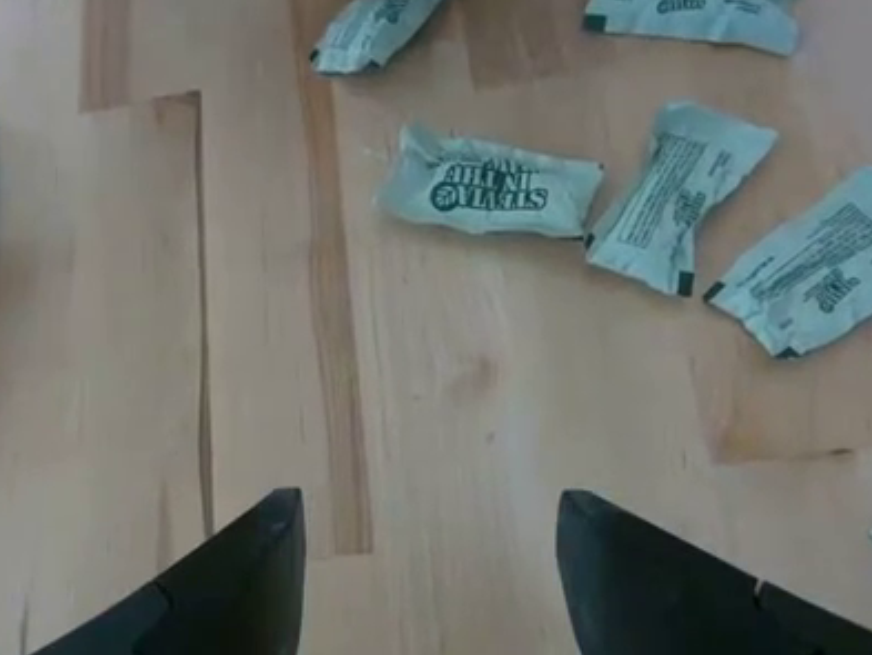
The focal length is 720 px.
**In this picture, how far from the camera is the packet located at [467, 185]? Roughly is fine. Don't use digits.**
Twenty centimetres.

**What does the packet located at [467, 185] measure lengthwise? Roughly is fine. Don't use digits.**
Six centimetres.

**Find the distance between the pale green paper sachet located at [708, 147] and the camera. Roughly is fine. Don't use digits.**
Twenty centimetres.

